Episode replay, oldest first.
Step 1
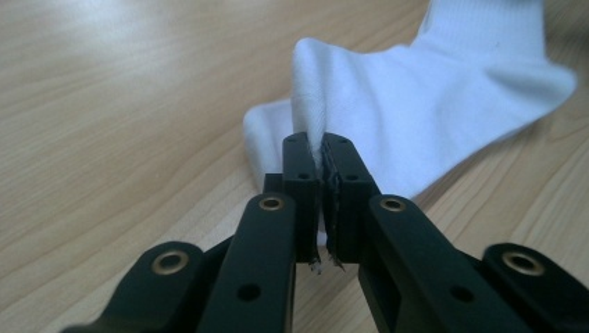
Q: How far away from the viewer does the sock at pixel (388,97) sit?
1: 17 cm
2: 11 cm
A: 1
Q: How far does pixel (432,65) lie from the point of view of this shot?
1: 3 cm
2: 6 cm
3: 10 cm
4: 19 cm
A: 4
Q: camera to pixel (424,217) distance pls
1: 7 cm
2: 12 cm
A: 1
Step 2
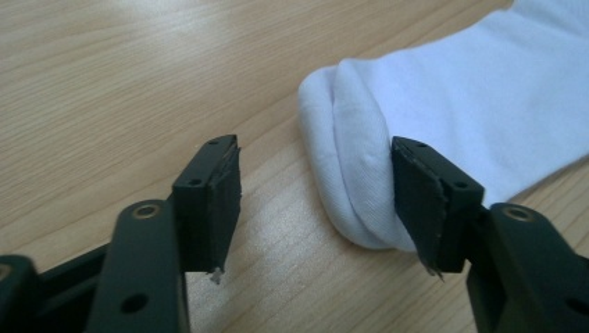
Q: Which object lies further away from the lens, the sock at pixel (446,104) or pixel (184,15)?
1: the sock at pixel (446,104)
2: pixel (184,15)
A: 2
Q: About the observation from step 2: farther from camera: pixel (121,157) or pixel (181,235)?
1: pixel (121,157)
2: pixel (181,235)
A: 1
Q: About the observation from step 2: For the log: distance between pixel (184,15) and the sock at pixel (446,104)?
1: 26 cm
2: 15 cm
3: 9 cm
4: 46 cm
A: 2
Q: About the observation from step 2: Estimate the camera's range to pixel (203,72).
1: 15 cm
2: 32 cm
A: 1
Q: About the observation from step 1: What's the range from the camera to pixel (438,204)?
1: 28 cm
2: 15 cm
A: 2
